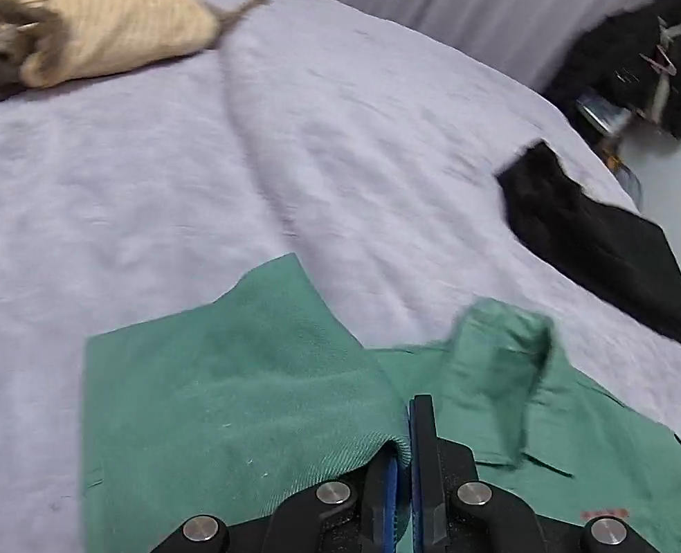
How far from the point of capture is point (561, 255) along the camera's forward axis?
56.1cm

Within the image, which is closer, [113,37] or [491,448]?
[491,448]

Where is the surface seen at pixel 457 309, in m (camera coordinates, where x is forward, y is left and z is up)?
(0.434, -0.121, -0.034)

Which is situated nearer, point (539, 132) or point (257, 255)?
point (257, 255)

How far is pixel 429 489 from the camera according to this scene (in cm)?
8.1

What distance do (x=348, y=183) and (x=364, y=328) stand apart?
8.33 inches

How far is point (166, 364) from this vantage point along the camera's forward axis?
284 mm

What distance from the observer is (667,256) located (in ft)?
2.190

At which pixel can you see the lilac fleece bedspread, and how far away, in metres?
[57, 185], 0.366 metres

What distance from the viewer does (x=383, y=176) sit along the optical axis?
1.815 ft

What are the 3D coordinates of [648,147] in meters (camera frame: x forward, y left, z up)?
(1.532, -1.380, 0.625)

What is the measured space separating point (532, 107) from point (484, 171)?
609 millimetres

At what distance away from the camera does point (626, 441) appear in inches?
15.22

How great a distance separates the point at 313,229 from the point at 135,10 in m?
0.431

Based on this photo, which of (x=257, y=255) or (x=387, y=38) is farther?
(x=387, y=38)

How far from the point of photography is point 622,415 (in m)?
0.407

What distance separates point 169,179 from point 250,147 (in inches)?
4.43

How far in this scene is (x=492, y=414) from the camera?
0.357 meters
